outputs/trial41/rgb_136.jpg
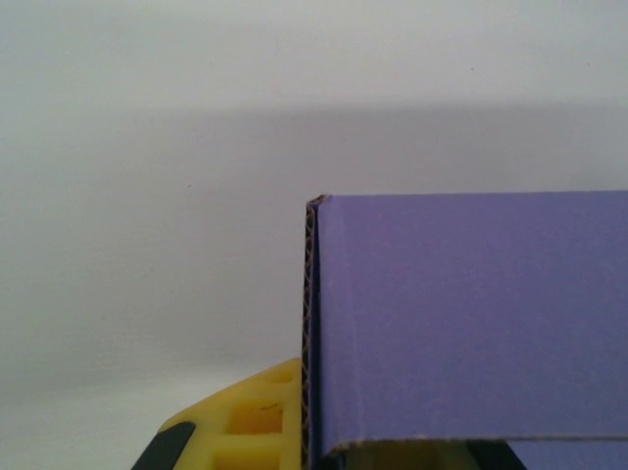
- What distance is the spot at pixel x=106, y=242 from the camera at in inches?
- Roughly 6.8 inches.
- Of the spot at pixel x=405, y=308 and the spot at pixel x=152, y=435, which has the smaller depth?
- The spot at pixel x=405, y=308.
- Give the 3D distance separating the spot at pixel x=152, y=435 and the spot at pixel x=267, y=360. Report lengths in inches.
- Roughly 2.1 inches.
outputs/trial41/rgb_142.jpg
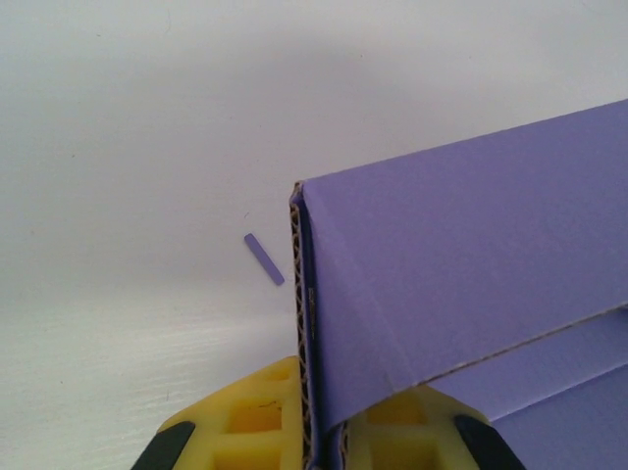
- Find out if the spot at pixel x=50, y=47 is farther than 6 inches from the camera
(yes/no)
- Yes.
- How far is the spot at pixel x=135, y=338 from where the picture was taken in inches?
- Roughly 7.6 inches.
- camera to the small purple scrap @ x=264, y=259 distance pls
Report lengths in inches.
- Roughly 8.9 inches.
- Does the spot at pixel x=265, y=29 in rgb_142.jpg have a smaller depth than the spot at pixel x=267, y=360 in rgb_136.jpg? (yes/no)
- No.
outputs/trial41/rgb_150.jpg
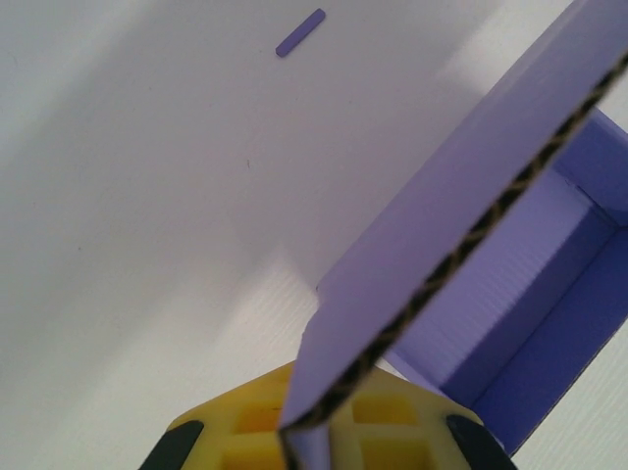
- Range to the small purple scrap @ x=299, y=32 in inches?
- Roughly 8.1 inches.
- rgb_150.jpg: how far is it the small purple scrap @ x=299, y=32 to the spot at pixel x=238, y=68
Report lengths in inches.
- Roughly 1.5 inches.
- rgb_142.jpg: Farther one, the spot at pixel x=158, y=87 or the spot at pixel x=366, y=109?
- The spot at pixel x=366, y=109.
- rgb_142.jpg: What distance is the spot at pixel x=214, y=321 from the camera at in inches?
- Roughly 8.2 inches.
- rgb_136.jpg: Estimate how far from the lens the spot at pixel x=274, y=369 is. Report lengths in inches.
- Roughly 3.3 inches.
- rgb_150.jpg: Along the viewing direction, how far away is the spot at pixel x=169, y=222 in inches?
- Roughly 7.8 inches.
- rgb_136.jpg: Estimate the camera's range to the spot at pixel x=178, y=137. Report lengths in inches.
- Roughly 7.8 inches.
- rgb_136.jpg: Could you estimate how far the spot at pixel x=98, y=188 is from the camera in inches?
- Roughly 7.1 inches.
